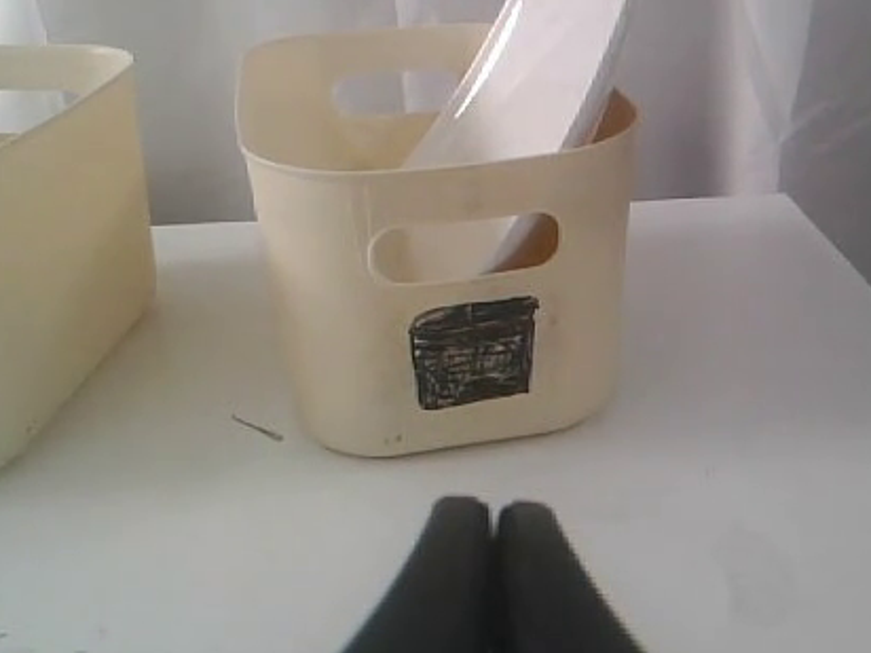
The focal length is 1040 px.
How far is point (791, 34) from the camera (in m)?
0.73
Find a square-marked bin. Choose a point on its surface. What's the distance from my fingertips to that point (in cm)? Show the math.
Where the fingertips would meet: pixel (505, 585), depth ≈ 12.0 cm
Square-marked bin: pixel (417, 349), depth ≈ 43.7 cm
Forward = object depth - fingertip depth = 43.7 - 12.0 = 31.7 cm
Right of the fingertips ≈ -3.3 cm
Down from the fingertips ≈ -1.0 cm
Straight-line distance = sqrt(forward^2 + right^2 + down^2) = sqrt(31.7^2 + (-3.3)^2 + (-1.0)^2) = 31.9 cm
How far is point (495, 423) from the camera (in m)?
0.47
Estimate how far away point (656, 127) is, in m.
0.79
